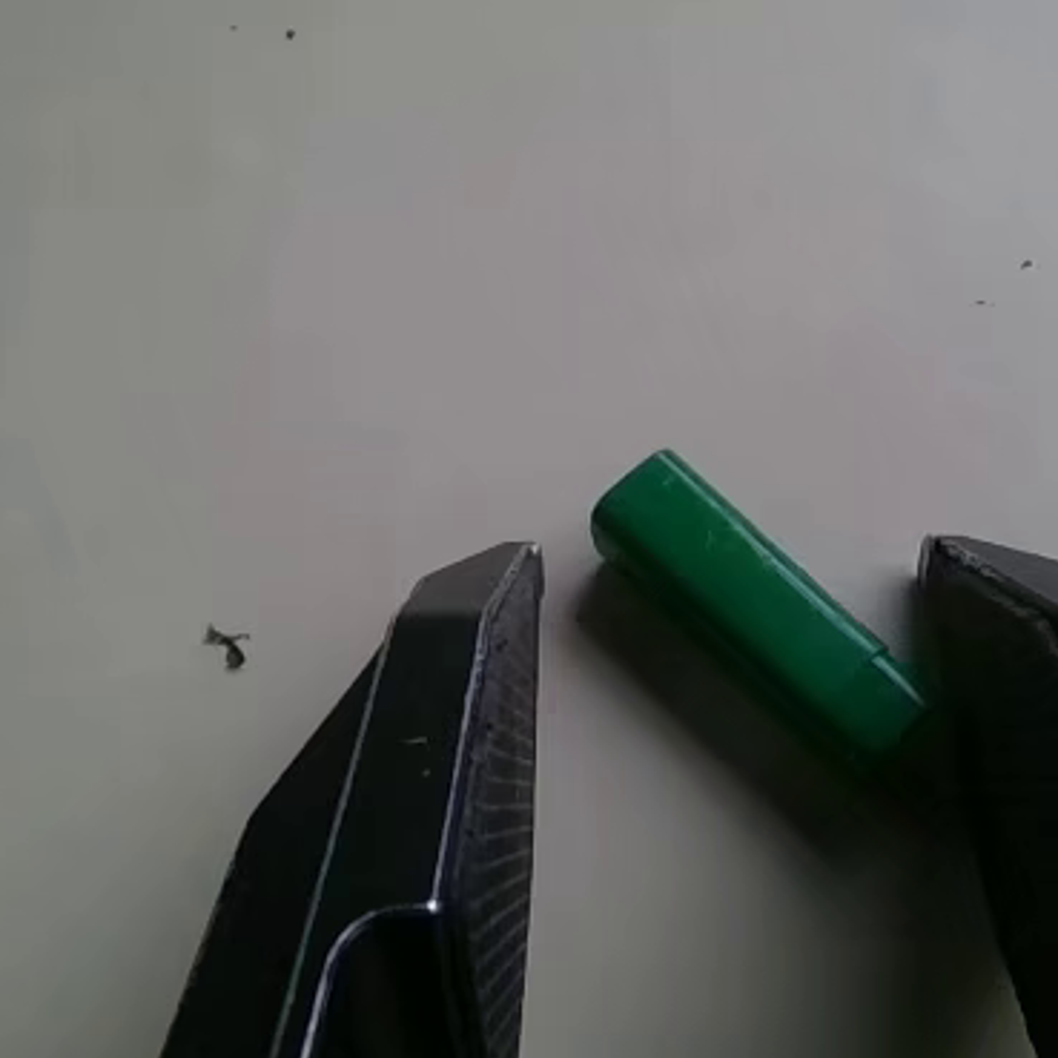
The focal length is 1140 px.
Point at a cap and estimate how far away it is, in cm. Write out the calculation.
Position in the image: (752, 603)
Edges: (618, 486), (902, 740)
Span in pixels = sqrt((902 - 618)^2 + (740 - 486)^2) = 381 px
True span ≈ 3.2 cm
Depth = focal length * true span / span in pixels = 1140 * 3.2 / 381 = 9.6 cm
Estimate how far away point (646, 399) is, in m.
0.115
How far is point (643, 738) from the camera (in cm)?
10.1
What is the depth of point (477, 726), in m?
0.072
